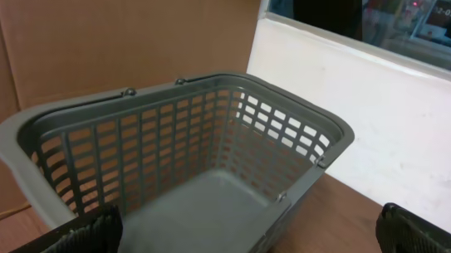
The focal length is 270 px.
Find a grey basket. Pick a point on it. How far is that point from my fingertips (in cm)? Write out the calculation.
Where the fingertips would meet: at (245, 217), depth: about 9.5 cm
Grey basket: at (206, 150), depth: about 62.3 cm
Ahead = object depth - fingertip depth = 62.3 - 9.5 = 52.8 cm
Right of the fingertips: about -9.5 cm
Down from the fingertips: about 3.1 cm
Straight-line distance = sqrt(ahead^2 + right^2 + down^2) = sqrt(52.8^2 + (-9.5)^2 + 3.1^2) = 53.7 cm
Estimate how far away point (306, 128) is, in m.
0.534
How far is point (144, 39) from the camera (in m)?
0.542
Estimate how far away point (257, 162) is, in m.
0.608
